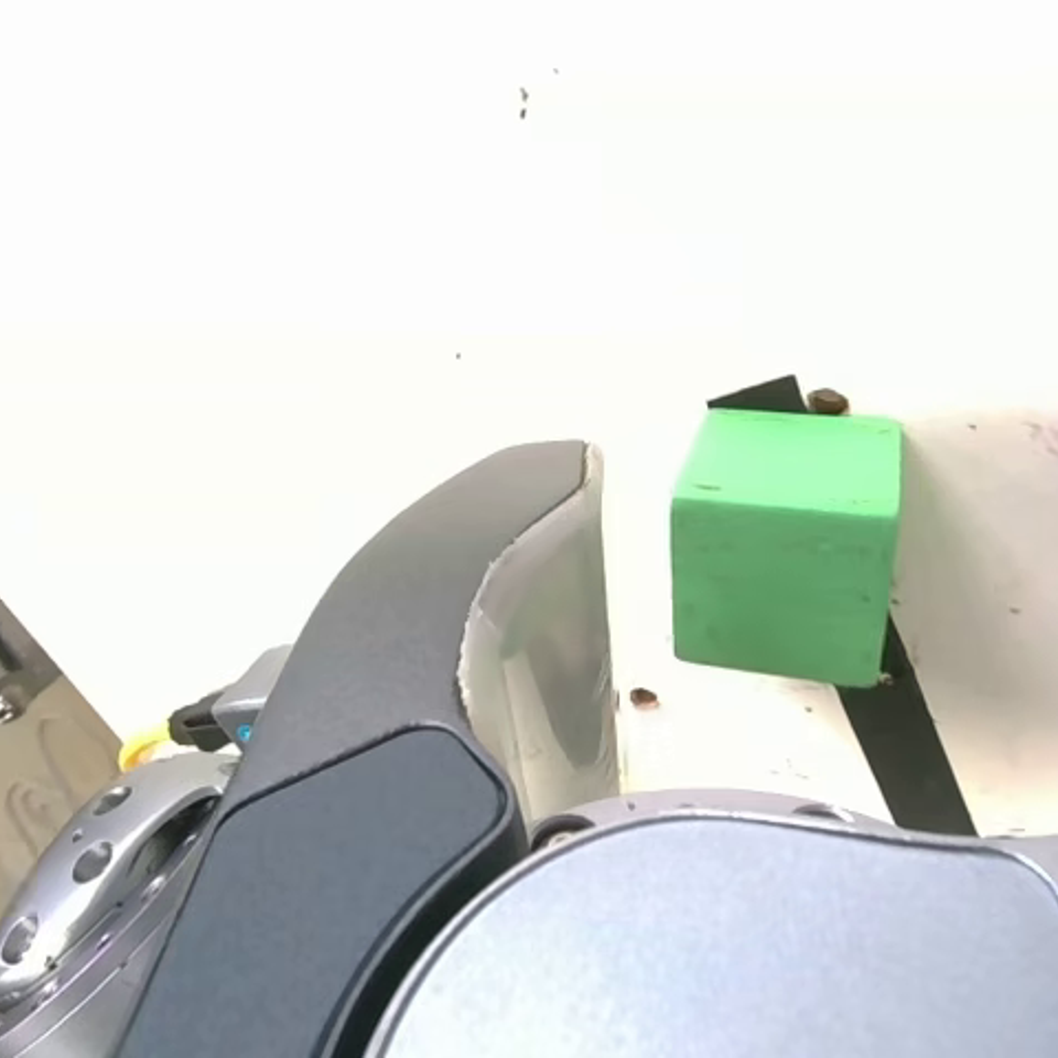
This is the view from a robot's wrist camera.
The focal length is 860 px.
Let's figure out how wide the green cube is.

40 millimetres

